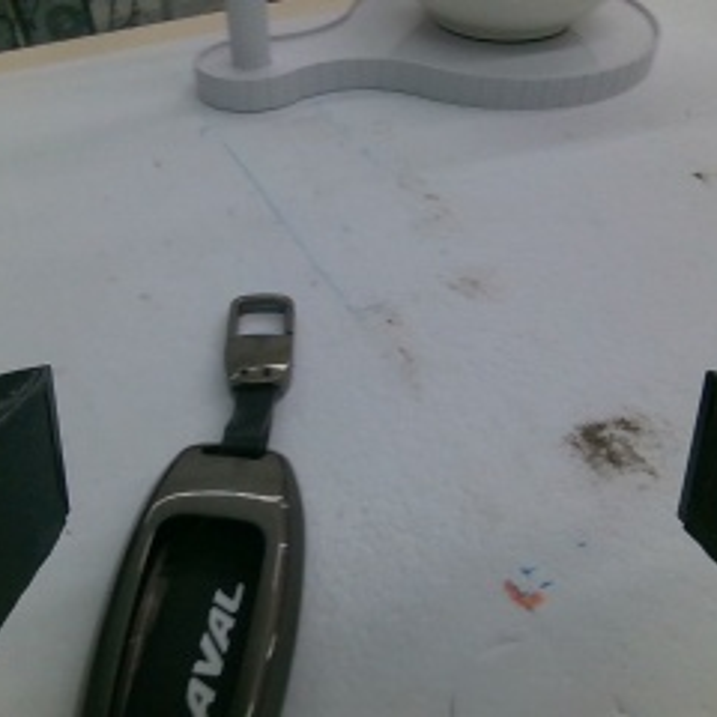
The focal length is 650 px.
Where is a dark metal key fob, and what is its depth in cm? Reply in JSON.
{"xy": [195, 646], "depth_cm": 13.5}
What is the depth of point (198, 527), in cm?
14.8
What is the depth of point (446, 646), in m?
0.14
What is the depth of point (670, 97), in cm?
32.1
